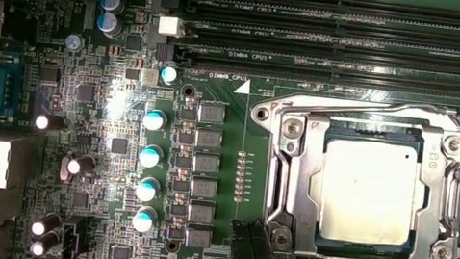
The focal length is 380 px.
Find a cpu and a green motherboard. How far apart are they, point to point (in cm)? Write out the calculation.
Cpu: pixel (370, 191), depth ≈ 16.0 cm
Green motherboard: pixel (78, 93), depth ≈ 16.3 cm
Difference across the image ≈ 13.1 cm
Depth difference = 16.3 - 16.0 = 0.3 cm
Straight-line distance = sqrt(difference across the image^2 + depth difference^2) = sqrt(13.1^2 + 0.3^2) = 13.1 cm
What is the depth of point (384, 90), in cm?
16.6
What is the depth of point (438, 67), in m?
0.17
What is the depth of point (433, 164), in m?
0.16
